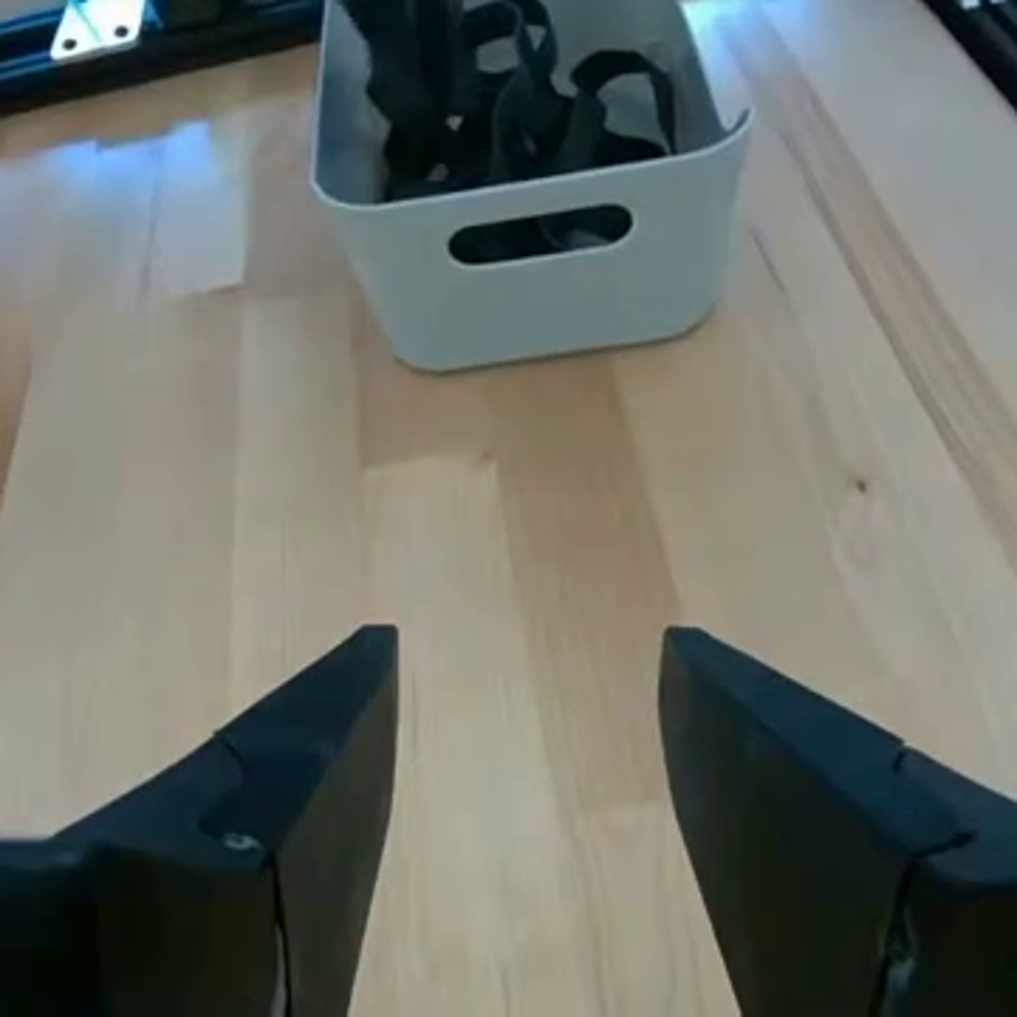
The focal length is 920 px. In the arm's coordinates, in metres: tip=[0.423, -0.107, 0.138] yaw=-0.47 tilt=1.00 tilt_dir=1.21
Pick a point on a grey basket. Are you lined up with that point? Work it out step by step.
Grey basket: at (532, 269)
Spot straight below the gripper: (593, 948)
Error right in the picture: about 0.001 m
Error up in the picture: about 0.194 m
Picture right, in the arm's axes = (cos(yaw), sin(yaw)) = (cos(-0.47), sin(-0.47)) = (0.892, -0.453)
Picture up, in the arm's axes = (-sin(yaw), cos(yaw)) = (0.453, 0.892)
Move = error right * picture right + error up * picture up = 0.001 * (0.892, -0.453) + 0.194 * (0.453, 0.892) = (0.089, 0.173) m
Goal = tip + move = (0.423, -0.107) + (0.089, 0.173) = (0.512, 0.066) m
Distance to move = sqrt(0.089^2 + 0.173^2) = 0.195 m
Lined up (within 0.02 m)? 0.195 >= 0.02, so no
